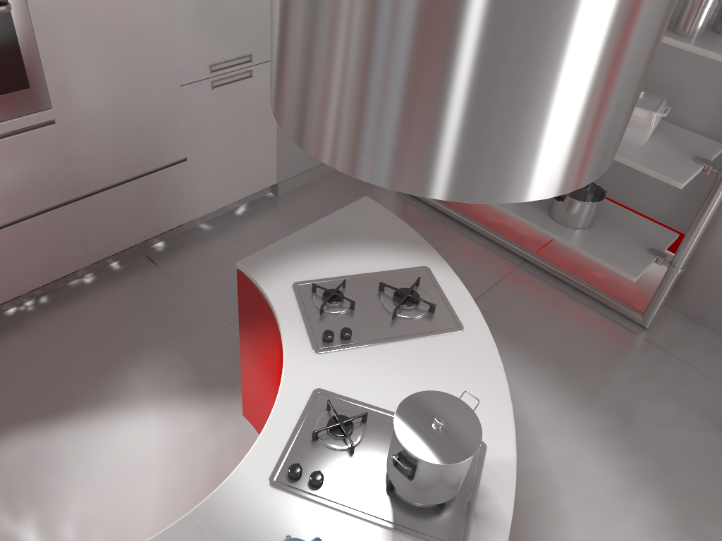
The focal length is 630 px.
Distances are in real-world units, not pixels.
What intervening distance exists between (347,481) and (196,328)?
67.0 inches

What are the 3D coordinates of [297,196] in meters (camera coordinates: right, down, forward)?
(-0.39, -0.46, 3.86)

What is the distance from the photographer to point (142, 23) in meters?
2.63

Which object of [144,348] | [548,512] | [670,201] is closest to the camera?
[548,512]

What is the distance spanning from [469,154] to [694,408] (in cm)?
252

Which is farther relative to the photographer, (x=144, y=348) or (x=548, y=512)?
(x=144, y=348)

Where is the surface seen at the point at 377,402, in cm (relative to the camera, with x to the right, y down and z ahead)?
(4, 34, 160)

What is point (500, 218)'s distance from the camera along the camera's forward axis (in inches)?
153

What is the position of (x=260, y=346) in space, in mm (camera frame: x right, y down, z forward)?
(-332, 253, 2067)

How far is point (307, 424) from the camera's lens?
152 cm

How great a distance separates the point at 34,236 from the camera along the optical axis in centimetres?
276

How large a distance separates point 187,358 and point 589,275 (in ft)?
7.29

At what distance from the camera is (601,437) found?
268 centimetres

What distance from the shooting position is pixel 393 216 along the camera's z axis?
7.36ft

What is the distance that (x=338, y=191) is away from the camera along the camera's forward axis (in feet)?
12.9

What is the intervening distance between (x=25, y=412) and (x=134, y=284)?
82 centimetres

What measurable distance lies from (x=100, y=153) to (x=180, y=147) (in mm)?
424

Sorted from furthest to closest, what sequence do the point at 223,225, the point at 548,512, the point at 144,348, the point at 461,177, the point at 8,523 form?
the point at 223,225 > the point at 144,348 > the point at 548,512 > the point at 8,523 > the point at 461,177

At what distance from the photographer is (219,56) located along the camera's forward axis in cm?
301

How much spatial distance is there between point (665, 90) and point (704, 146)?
0.35 metres

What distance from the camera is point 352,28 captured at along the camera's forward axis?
32.6 inches

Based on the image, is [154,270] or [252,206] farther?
[252,206]

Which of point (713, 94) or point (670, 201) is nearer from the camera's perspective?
point (713, 94)
